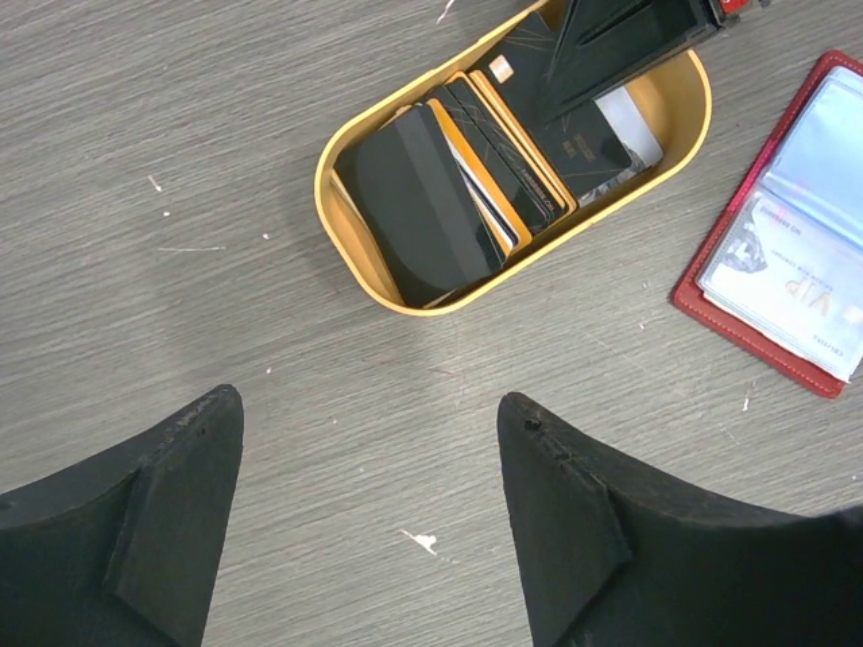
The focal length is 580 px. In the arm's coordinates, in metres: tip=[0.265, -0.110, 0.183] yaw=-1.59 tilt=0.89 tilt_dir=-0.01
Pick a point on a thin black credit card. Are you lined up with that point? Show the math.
Thin black credit card: at (585, 142)
Spot straight below the gripper: (375, 364)
Gap right in the image ≈ 0.105 m
Gap up in the image ≈ 0.112 m
Image right, in the arm's axes = (cos(yaw), sin(yaw)) = (cos(-1.59), sin(-1.59)) = (-0.019, -1.000)
Image up, in the arm's axes = (-sin(yaw), cos(yaw)) = (1.000, -0.019)
Move = gap right * image right + gap up * image up = 0.105 * (-0.019, -1.000) + 0.112 * (1.000, -0.019) = (0.110, -0.107) m
Goal = tip + move = (0.265, -0.110) + (0.110, -0.107) = (0.375, -0.217) m
Length of the move = sqrt(0.110^2 + (-0.107)^2) = 0.153 m
Lined up (within 0.02 m)? 0.153 >= 0.02, so no
